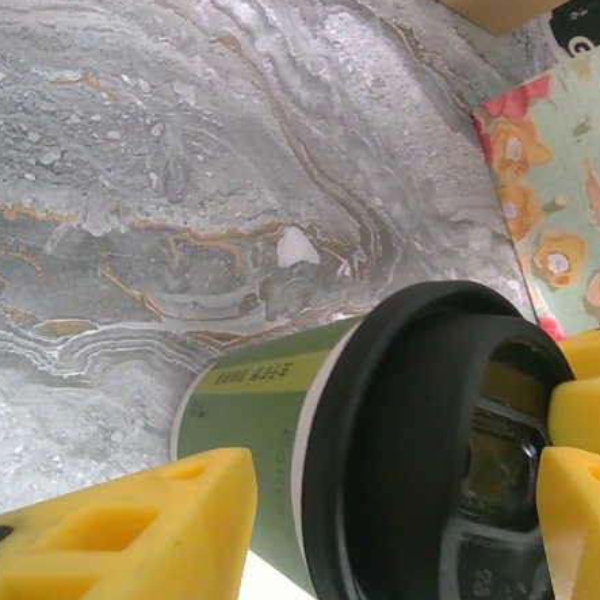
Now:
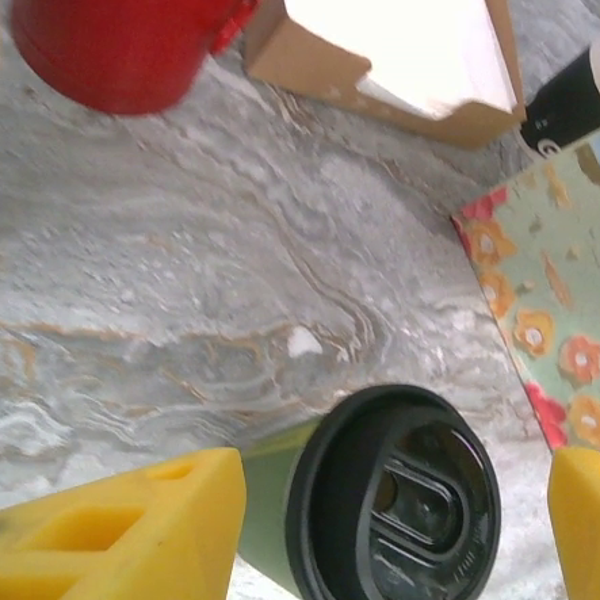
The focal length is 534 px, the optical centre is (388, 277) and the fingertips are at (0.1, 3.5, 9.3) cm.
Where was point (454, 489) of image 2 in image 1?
[540, 436]
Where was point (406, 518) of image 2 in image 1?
[483, 486]
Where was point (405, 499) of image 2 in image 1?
[480, 459]
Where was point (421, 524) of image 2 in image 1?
[500, 492]
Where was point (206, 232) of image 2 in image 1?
[169, 81]
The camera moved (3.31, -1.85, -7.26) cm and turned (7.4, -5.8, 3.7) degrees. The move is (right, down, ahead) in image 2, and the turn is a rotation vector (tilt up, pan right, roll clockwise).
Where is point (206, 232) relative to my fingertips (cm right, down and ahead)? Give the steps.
Same point in image 1: (169, 81)
Lens distortion: small
With the camera's turn undone = (169, 81) rotated by (-7.4, 5.8, -3.7) degrees = (227, 173)
Shift in y = 173 - 232 = -59 px
Pixels from centre = 173 - 277 = -104 px
Depth = (focal length × move down - pixels from centre × move ahead) / shift = (534 × (-1.85) - (-104) × (-7.26)) / (-59) = (-987.9 - 755.04) / (-59) = -1742.94 / (-59) = 29.5 cm
Right of the camera = (x - centre x) × depth / focal length = (206 - 388) × 29.5 / 534 = -10.1 cm
Down from the camera = (y - centre y) × depth / focal length = (232 - 277) × 29.5 / 534 = -2.5 cm
From the fingertips = (right, down, depth) - fingertips = (-10.1, -2.5, 29.5) - (0.1, 3.5, 9.3) = (-10.2, -6.0, 20.2) cm
Between the fingers? no
